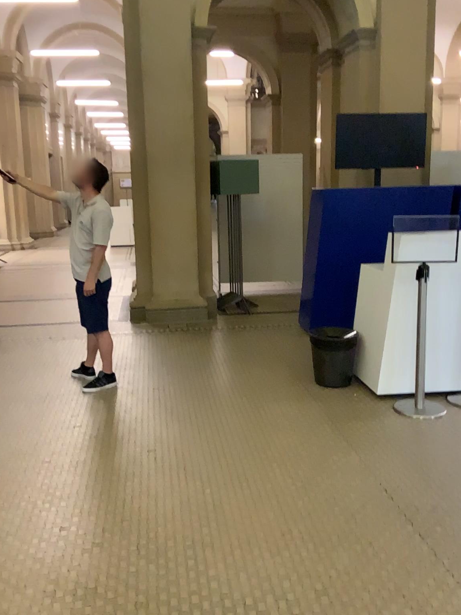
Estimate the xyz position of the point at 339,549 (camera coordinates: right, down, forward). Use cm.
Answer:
(45, 101, 268)

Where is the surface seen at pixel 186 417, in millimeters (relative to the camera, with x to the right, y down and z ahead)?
(-288, 722, 4183)

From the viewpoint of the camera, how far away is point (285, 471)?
134 inches

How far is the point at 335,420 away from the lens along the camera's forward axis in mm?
4102

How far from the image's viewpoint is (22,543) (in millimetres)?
2764

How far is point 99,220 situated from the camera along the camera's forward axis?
4570mm

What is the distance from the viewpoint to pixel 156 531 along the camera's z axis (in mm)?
2842

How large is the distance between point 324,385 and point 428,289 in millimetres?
1052

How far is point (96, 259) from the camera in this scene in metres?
4.67

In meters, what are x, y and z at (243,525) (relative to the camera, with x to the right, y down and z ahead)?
(0.06, 0.98, 2.88)

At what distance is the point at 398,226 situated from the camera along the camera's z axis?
416 cm

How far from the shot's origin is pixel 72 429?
159 inches

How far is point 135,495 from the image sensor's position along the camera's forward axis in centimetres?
317
